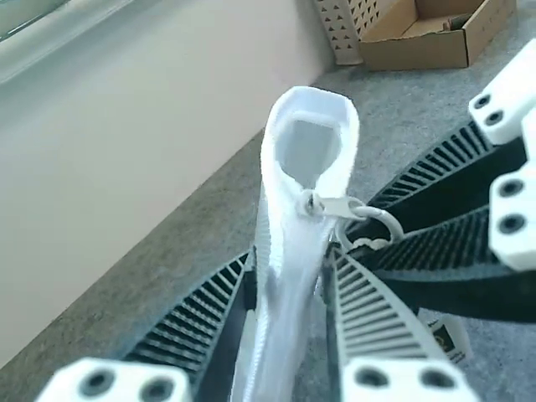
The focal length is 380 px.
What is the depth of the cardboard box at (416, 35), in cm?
54.5
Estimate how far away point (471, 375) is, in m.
0.231
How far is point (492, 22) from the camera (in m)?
0.495
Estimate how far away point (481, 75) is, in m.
0.459
